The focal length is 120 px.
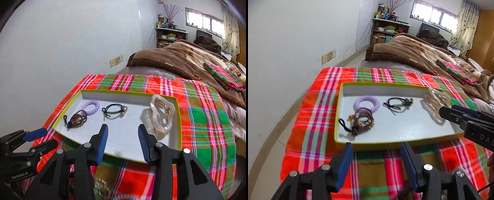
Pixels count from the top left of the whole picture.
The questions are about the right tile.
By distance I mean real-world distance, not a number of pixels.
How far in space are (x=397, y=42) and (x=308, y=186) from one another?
89.9 cm

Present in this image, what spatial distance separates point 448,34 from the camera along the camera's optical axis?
6.043 ft

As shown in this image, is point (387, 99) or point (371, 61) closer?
point (387, 99)

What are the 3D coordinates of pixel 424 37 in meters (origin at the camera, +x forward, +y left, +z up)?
(1.891, -1.040, 1.288)

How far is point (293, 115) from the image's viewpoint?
2.621 feet

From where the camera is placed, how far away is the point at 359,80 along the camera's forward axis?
0.317 meters

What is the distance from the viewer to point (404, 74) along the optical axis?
38.2 centimetres

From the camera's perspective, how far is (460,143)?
195 millimetres

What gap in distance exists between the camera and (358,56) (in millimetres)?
1821

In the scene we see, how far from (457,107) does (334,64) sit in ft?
4.293

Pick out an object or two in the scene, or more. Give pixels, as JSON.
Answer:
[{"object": "black tie", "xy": [396, 104]}, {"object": "coil tie", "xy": [367, 103]}]

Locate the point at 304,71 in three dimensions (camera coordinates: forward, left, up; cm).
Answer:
(81.8, 55.3, 25.4)

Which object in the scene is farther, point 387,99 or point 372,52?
point 372,52

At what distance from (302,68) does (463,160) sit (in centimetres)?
105.4

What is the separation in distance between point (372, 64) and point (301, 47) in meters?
0.623

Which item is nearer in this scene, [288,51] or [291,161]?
[291,161]

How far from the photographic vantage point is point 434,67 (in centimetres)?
61.8

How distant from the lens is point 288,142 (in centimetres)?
16.1
